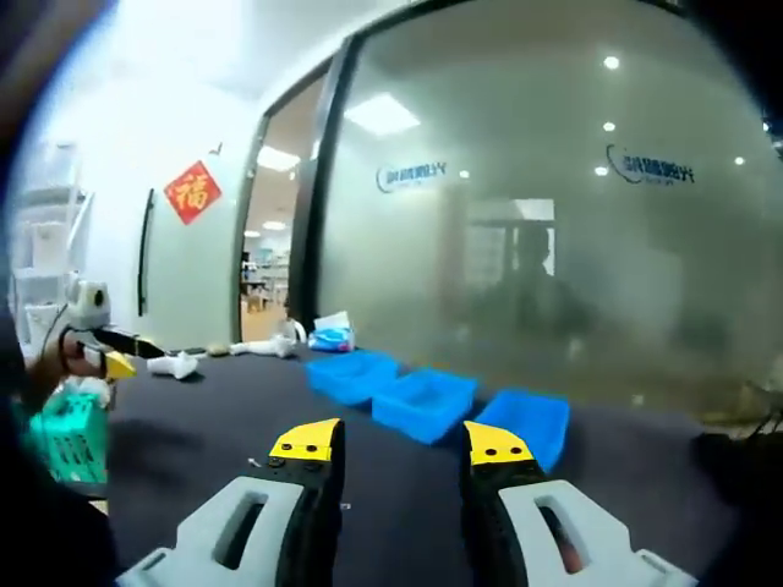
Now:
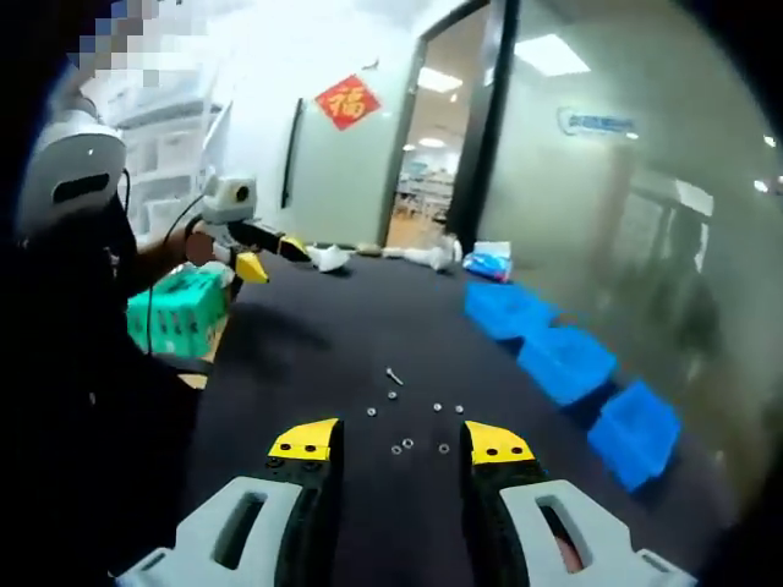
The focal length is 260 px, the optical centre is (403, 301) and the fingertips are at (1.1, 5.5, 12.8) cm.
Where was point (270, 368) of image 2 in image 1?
[158, 476]
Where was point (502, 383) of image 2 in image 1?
[362, 443]
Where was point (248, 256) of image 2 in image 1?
[115, 354]
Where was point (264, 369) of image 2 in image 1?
[154, 477]
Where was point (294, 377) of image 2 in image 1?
[179, 479]
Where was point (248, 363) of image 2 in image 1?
[140, 473]
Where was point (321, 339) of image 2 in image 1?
[193, 443]
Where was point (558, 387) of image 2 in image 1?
[420, 429]
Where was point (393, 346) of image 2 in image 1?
[256, 436]
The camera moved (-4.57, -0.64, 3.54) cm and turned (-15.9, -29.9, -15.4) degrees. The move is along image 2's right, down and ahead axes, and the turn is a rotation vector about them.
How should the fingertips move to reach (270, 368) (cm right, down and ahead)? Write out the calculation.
Match in image 1: (158, 476)
Lens distortion: too large to triangulate
Depth ≈ 25.9 cm
Right of the camera ≈ -15.0 cm
Down from the camera ≈ 7.6 cm
Offset = (right, down, depth) - fingertips = (-15.0, 7.6, 25.9) - (1.1, 5.5, 12.8) = (-16.1, 2.1, 13.1) cm
Would closing now pinch that exact spot? no
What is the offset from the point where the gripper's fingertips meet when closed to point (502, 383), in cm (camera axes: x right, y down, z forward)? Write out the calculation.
Match in image 1: (362, 443)
Lens distortion: too large to triangulate
Depth ≈ 31.8 cm
Right of the camera ≈ 13.2 cm
Down from the camera ≈ 10.9 cm
Offset = (right, down, depth) - fingertips = (13.2, 10.9, 31.8) - (1.1, 5.5, 12.8) = (12.1, 5.4, 19.0) cm
Would closing now pinch that exact spot? no
